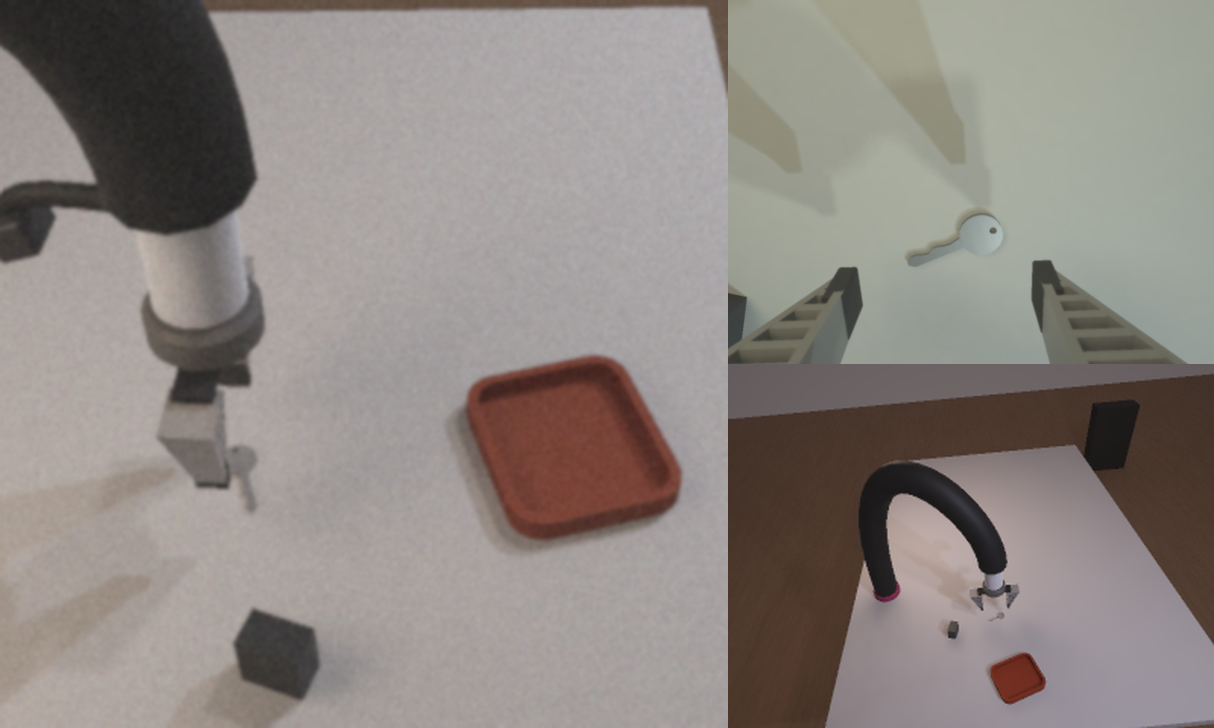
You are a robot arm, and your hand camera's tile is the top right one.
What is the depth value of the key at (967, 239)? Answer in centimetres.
~20.0 centimetres
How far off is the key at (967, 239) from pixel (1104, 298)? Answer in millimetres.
~91 millimetres
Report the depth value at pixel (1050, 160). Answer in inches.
~7.6 inches
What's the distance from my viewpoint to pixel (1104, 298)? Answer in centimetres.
~21.8 centimetres
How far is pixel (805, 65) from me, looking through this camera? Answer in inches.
~6.9 inches
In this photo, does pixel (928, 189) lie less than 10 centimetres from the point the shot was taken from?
no
